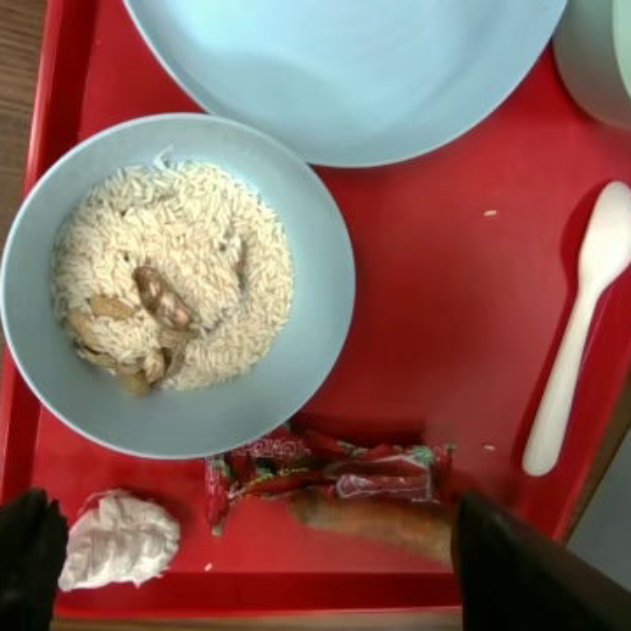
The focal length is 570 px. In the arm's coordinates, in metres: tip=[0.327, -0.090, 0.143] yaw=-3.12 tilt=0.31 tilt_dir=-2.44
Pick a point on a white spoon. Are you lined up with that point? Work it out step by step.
White spoon: pixel (610, 244)
Spot straight below the gripper: (174, 322)
Error right in the image ≈ 0.217 m
Error up in the image ≈ 0.021 m
Image right, in the arm's axes = (cos(yaw), sin(yaw)) = (cos(-3.12), sin(-3.12)) = (-1.000, -0.022)
Image up, in the arm's axes = (-sin(yaw), cos(yaw)) = (0.022, -1.000)
Move = error right × image right + error up × image up = 0.217 × (-1.000, -0.022) + 0.021 × (0.022, -1.000) = (-0.217, -0.026) m
Target = tip + move = (0.327, -0.090) + (-0.217, -0.026) = (0.110, -0.116) m
Length of the move = √((-0.217)² + (-0.026)²) = 0.219 m
Lined up (within 0.02 m)? 0.219 ≥ 0.02, so no
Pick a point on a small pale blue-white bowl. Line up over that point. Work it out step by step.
Small pale blue-white bowl: pixel (170, 423)
Spot straight below the gripper: (174, 322)
Error right in the image ≈ -0.003 m
Error up in the image ≈ -0.040 m
Image right, in the arm's axes = (cos(yaw), sin(yaw)) = (cos(-3.12), sin(-3.12)) = (-1.000, -0.022)
Image up, in the arm's axes = (-sin(yaw), cos(yaw)) = (0.022, -1.000)
Move = error right × image right + error up × image up = -0.003 × (-1.000, -0.022) + (-0.040) × (0.022, -1.000) = (0.002, 0.040) m
Target = tip + move = (0.327, -0.090) + (0.002, 0.040) = (0.329, -0.050) m
Length of the move = √(0.002² + 0.040²) = 0.040 m
Lined up before moving (within 0.02 m)? 0.040 ≥ 0.02, so no
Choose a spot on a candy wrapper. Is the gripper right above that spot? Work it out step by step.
Candy wrapper: pixel (298, 458)
Spot straight below the gripper: (174, 322)
Error right in the image ≈ 0.058 m
Error up in the image ≈ -0.075 m
Image right, in the arm's axes = (cos(yaw), sin(yaw)) = (cos(-3.12), sin(-3.12)) = (-1.000, -0.022)
Image up, in the arm's axes = (-sin(yaw), cos(yaw)) = (0.022, -1.000)
Move = error right × image right + error up × image up = 0.058 × (-1.000, -0.022) + (-0.075) × (0.022, -1.000) = (-0.060, 0.074) m
Target = tip + move = (0.327, -0.090) + (-0.060, 0.074) = (0.267, -0.016) m
Length of the move = √((-0.060)² + 0.074²) = 0.095 m
Lined up (within 0.02 m)? 0.095 ≥ 0.02, so no
